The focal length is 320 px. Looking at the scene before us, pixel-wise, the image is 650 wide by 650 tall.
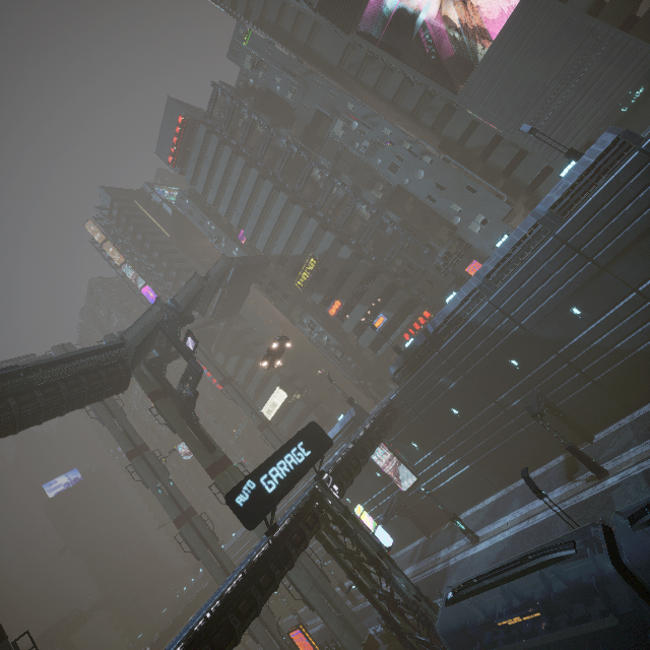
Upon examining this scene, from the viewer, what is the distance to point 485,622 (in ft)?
45.8

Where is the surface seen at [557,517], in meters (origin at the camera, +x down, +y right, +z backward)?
(12.14, 14.64, -20.50)

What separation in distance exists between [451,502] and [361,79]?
48.8 meters

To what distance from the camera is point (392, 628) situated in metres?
19.9

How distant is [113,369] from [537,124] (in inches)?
1666

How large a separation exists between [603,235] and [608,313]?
516 centimetres

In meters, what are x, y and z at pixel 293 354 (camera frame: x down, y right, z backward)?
(5.64, -6.02, -61.19)

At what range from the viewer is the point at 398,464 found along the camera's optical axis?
3216cm

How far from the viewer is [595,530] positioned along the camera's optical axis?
1748 centimetres

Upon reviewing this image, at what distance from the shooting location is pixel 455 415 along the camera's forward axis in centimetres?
2892

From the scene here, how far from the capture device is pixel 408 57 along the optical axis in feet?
166

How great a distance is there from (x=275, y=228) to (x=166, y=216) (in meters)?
34.1

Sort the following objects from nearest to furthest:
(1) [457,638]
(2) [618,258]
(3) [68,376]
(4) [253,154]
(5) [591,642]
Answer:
(5) [591,642] < (1) [457,638] < (2) [618,258] < (3) [68,376] < (4) [253,154]

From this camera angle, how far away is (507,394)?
26.1 metres

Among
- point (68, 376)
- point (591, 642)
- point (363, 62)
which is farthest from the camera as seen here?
point (363, 62)

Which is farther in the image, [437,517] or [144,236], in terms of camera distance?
[144,236]

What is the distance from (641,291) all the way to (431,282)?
20.6m

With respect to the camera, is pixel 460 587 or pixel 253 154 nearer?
pixel 460 587

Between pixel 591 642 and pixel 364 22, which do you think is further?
pixel 364 22

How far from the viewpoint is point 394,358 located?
146 ft

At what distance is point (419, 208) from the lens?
42.5 metres

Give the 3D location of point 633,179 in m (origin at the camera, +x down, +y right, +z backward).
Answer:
(-8.81, 18.63, -19.64)

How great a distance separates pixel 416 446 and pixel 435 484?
4014 millimetres
